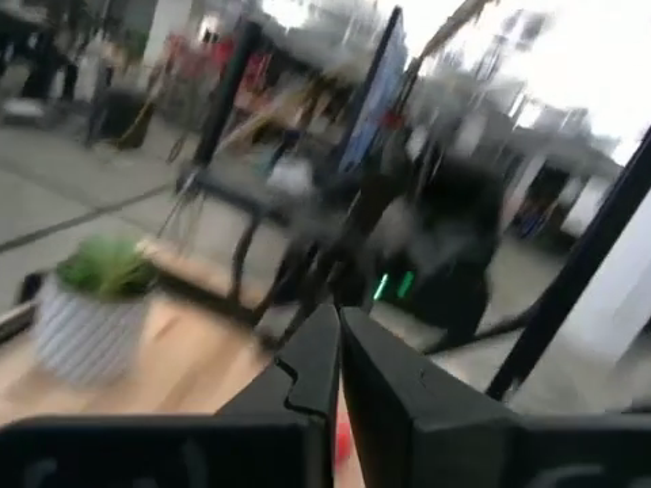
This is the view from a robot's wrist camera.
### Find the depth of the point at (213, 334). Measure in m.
0.706 m

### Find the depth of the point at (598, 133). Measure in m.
4.340 m

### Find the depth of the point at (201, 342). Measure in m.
0.677 m

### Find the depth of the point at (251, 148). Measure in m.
1.489 m

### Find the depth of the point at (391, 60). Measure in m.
1.044 m

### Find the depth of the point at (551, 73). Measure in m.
4.247 m

